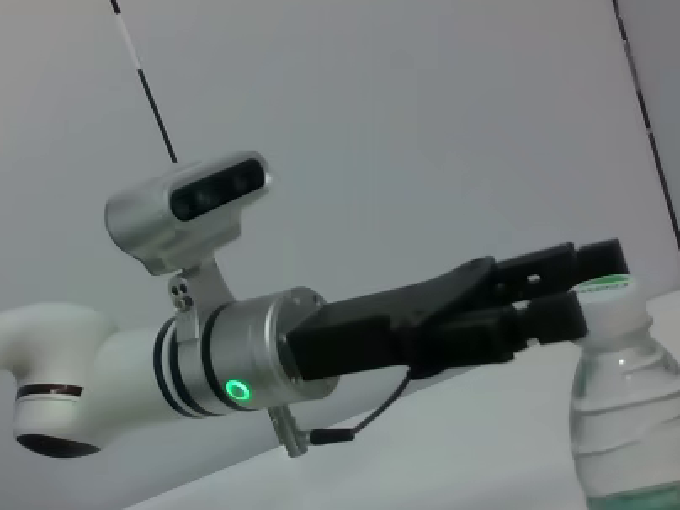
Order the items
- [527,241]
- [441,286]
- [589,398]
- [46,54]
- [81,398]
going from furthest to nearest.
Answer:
[527,241] > [46,54] > [81,398] > [441,286] > [589,398]

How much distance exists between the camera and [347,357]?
1.628 feet

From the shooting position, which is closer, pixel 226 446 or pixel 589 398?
pixel 589 398

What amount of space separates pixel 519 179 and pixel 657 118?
12.8 cm

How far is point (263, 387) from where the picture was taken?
525 mm

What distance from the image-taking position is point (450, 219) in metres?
0.92

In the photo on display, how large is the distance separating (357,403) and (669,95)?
37.5cm

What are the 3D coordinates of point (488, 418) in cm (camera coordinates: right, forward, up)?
(11.8, 81.1, -13.0)

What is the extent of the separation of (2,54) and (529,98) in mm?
445

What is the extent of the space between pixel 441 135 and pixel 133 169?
10.54 inches

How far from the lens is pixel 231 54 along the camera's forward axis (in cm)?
85.6

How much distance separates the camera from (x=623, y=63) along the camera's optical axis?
0.92m

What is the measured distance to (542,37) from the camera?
908 mm

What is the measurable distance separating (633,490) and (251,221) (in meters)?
0.52

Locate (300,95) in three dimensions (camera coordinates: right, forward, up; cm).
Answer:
(-3.4, 87.2, 13.5)

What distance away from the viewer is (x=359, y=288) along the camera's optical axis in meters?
0.91

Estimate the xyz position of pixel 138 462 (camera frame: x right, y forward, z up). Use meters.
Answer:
(-0.178, 0.887, -0.183)

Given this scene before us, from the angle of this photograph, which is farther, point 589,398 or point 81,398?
point 81,398

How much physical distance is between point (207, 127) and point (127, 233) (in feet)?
1.17

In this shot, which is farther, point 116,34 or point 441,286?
point 116,34

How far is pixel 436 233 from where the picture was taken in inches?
36.00

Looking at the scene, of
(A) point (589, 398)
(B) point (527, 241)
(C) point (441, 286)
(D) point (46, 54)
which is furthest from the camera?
(B) point (527, 241)

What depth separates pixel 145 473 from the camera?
35.00 inches
